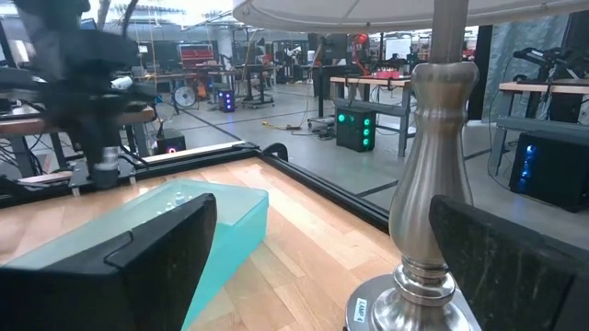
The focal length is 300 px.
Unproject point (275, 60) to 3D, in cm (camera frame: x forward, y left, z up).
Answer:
(549.8, 35.8, 197.7)

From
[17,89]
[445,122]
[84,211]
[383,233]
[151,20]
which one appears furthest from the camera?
[151,20]

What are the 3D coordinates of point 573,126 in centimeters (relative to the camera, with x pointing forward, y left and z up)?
(242.6, -230.1, 33.3)

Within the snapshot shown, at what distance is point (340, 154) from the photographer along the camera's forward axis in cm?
378.4

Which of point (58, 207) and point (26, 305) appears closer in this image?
point (26, 305)

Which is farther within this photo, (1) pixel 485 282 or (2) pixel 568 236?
(2) pixel 568 236

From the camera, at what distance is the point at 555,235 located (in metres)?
2.00

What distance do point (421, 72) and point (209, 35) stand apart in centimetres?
545.1

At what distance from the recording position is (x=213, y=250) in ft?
1.03

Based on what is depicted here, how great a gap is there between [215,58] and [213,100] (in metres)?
0.73

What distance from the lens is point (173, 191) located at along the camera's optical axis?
1.586 ft

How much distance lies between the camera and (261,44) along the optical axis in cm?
536.0

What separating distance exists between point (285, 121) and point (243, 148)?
422.7 cm

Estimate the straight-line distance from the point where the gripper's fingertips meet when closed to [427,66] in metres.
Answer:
0.13

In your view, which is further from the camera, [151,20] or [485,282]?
[151,20]

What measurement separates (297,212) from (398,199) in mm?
310

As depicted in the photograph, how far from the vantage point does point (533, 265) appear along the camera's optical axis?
6.3 centimetres

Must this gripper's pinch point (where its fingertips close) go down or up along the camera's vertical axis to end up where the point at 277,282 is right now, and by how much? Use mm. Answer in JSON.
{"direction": "down", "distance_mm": 119}

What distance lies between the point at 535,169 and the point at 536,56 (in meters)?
1.07

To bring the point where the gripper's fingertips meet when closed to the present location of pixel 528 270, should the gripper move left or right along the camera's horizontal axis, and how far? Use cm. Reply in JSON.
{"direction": "right", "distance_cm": 4.1}

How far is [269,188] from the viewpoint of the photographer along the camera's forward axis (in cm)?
61.3

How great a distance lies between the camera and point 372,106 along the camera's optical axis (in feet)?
12.20

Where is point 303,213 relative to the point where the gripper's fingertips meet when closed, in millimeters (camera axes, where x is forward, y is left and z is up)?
(402, -4, -63)

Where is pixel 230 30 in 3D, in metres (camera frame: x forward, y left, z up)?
(5.086, 1.109, 2.341)

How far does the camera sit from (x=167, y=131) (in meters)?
3.32

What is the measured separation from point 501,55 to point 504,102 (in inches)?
75.61

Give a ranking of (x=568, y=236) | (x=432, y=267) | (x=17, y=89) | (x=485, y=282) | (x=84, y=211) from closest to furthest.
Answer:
(x=485, y=282)
(x=432, y=267)
(x=17, y=89)
(x=84, y=211)
(x=568, y=236)
